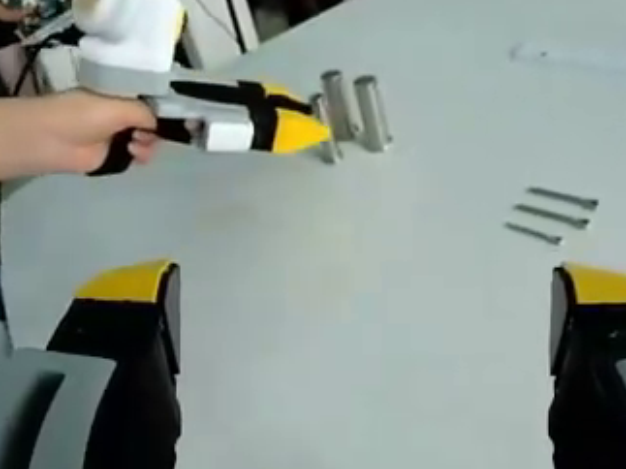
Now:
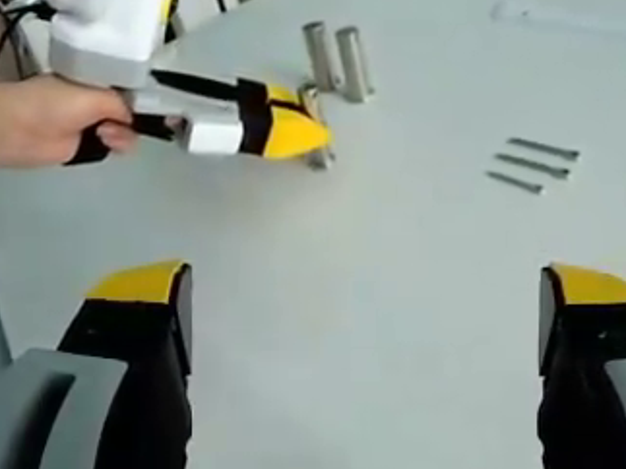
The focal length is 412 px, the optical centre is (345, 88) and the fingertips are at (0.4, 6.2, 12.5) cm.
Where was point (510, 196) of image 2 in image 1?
[529, 247]
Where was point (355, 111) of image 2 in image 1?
[374, 159]
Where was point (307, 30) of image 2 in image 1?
[325, 78]
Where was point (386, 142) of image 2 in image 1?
[405, 189]
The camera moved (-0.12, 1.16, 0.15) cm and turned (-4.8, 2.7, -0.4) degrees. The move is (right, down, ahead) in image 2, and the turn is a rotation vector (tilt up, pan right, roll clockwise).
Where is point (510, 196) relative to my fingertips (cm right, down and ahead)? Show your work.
Same point in image 1: (529, 247)
Lens distortion: too large to triangulate
Estimated depth ~ 23.3 cm
Right of the camera ~ 10.1 cm
Down from the camera ~ 6.7 cm
Offset = (right, down, depth) - fingertips = (10.1, 6.7, 23.3) - (0.4, 6.2, 12.5) = (9.7, 0.5, 10.8) cm
Would the fingertips close on that exact spot? no
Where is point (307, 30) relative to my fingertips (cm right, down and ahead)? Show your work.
Same point in image 1: (325, 78)
Lens distortion: too large to triangulate
Estimated depth ~ 36.0 cm
Right of the camera = (x - centre x) * depth / focal length = (307 - 345) * 36.0 / 412 = -3.3 cm
Down from the camera = (y - centre y) * depth / focal length = (30 - 88) * 36.0 / 412 = -5.1 cm
Offset = (right, down, depth) - fingertips = (-3.3, -5.1, 36.0) - (0.4, 6.2, 12.5) = (-3.7, -11.3, 23.5) cm
Would the fingertips close on that exact spot? no
